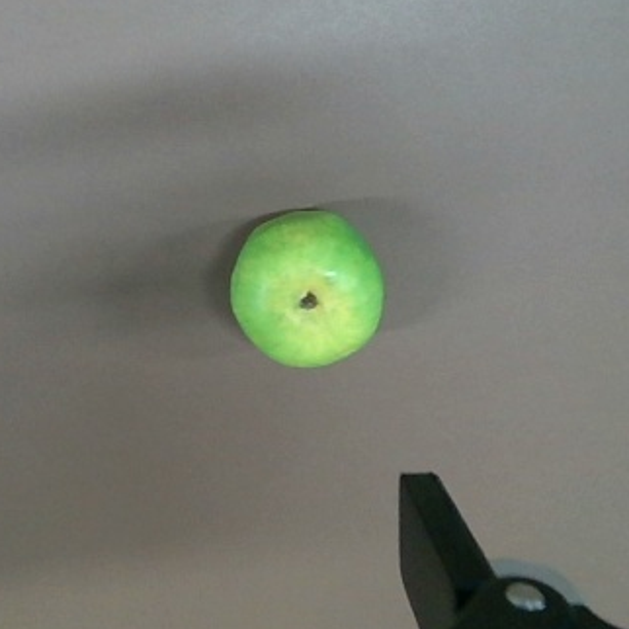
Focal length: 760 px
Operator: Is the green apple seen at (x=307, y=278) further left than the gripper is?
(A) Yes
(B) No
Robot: B
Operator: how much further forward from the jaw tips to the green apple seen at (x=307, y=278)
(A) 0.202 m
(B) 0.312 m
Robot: A
